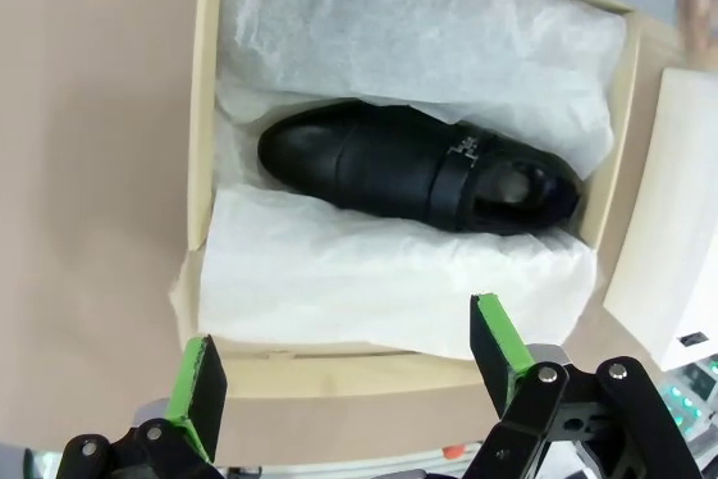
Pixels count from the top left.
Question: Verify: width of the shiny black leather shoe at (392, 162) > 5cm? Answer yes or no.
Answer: yes

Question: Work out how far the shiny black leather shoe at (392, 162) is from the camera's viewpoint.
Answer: 13.1in

